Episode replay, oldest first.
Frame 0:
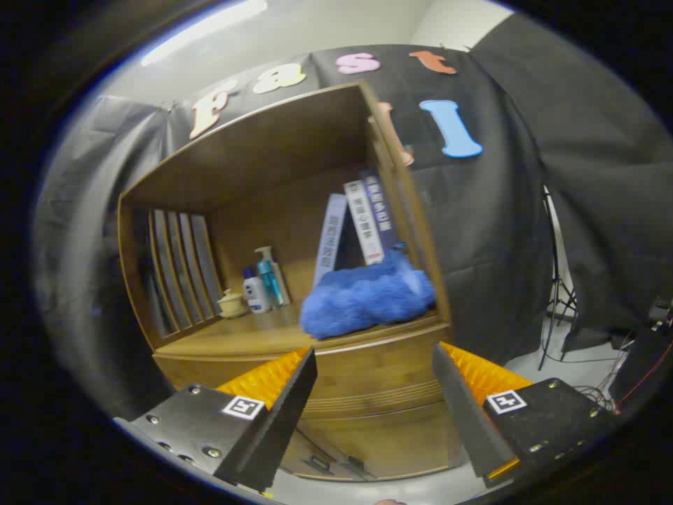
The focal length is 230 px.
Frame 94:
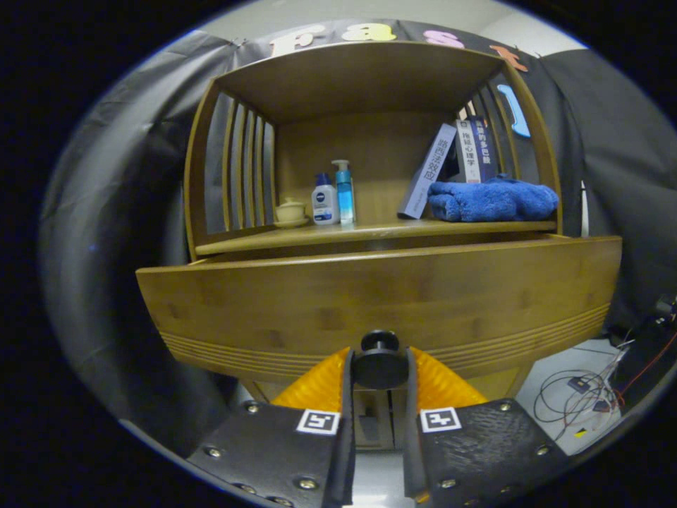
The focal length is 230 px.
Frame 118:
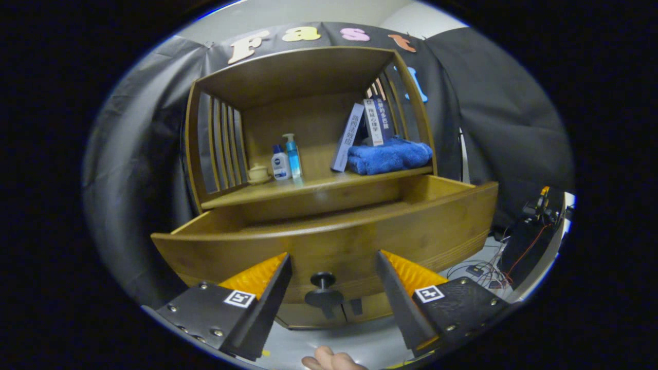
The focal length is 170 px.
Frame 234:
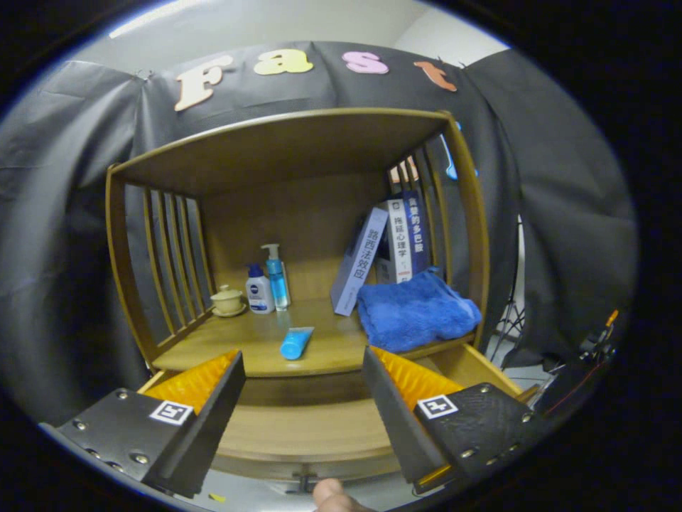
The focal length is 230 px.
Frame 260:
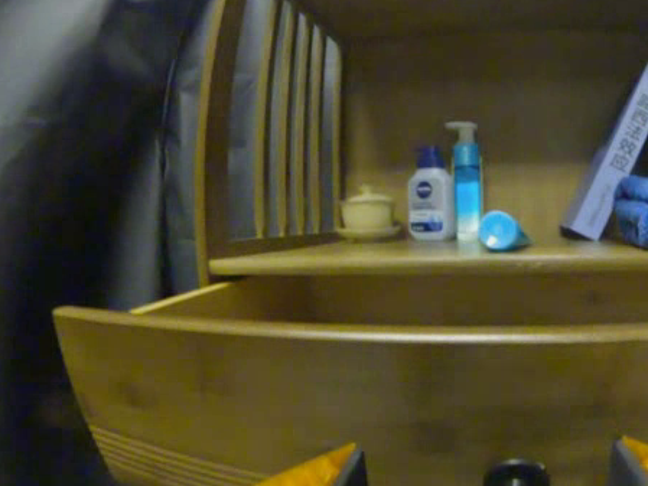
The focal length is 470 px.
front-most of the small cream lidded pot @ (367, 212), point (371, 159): the small cream lidded pot @ (367, 212)
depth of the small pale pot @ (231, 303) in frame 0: 0.551 m
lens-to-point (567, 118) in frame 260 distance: 0.604 m
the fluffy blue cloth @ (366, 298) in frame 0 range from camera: 0.244 m
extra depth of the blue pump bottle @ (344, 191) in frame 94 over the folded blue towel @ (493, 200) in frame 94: 0.305 m
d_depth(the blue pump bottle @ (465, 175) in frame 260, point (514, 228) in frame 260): 0.253 m
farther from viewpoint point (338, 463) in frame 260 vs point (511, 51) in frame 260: point (511, 51) in frame 260
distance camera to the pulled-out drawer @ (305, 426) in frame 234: 0.261 m
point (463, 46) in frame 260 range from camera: 0.661 m
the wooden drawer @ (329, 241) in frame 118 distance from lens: 0.138 m
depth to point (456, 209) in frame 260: 0.602 m
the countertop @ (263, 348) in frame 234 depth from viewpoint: 0.342 m
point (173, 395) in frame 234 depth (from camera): 0.067 m
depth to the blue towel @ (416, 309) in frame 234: 0.319 m
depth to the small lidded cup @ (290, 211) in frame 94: 0.528 m
